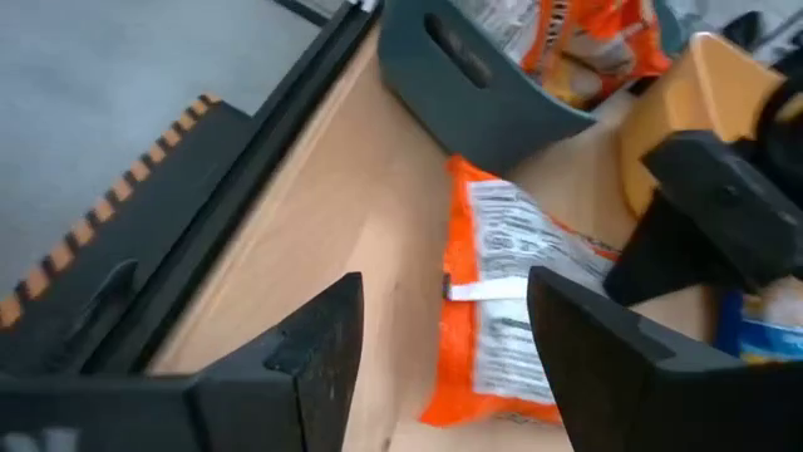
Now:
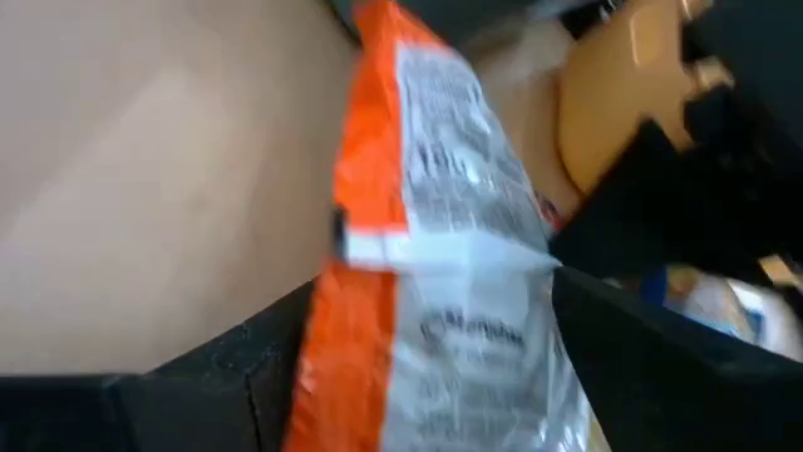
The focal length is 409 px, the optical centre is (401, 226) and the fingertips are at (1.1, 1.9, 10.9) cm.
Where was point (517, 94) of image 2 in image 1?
[585, 153]
